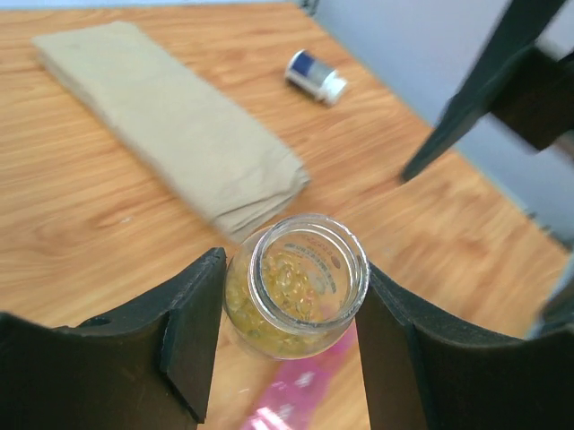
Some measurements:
| true width of the bottle at (298, 277) | 49 mm |
| farther object (the bottle at (298, 277) | the white cap at (335, 84)) | the white cap |
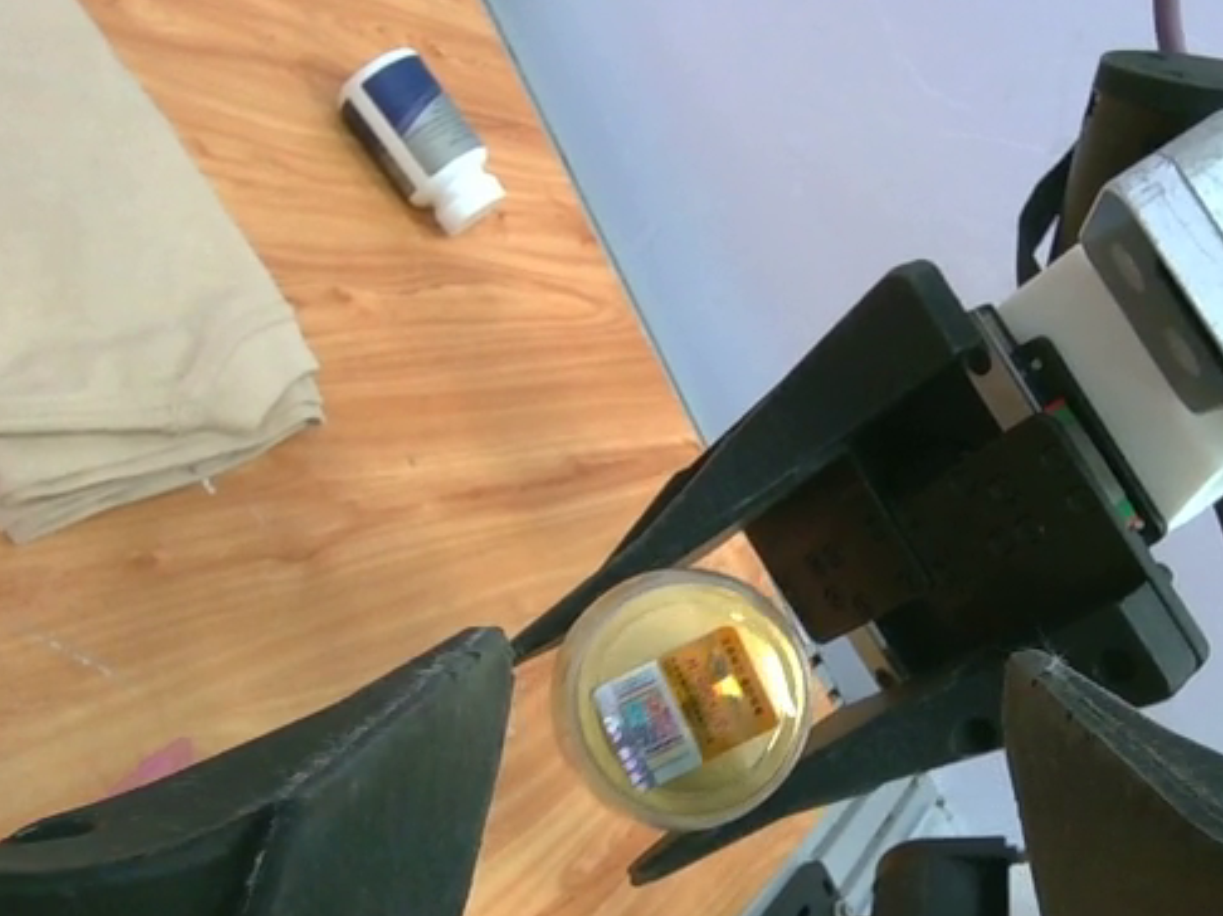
| true width of the small white-capped bottle at (398, 109) | 50 mm |
